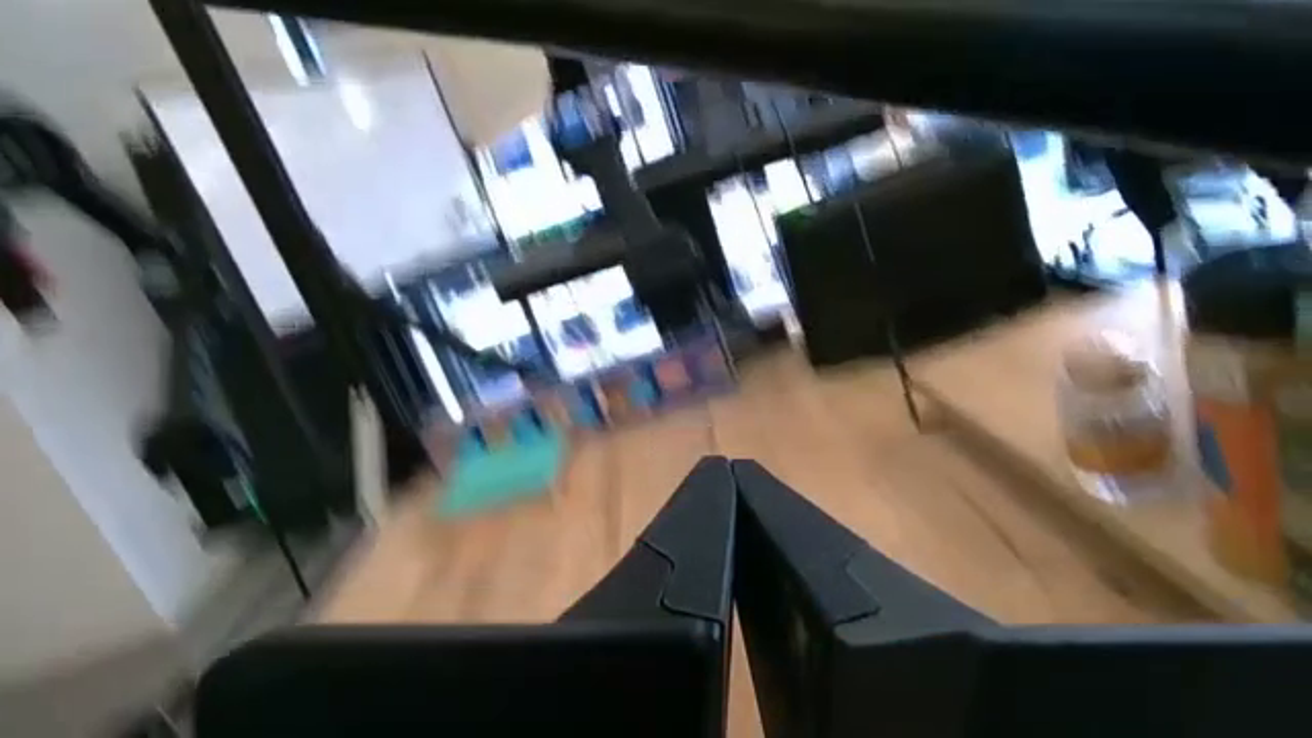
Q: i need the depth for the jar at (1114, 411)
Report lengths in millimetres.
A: 279 millimetres, roughly.
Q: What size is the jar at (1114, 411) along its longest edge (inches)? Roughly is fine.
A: Roughly 3 inches.
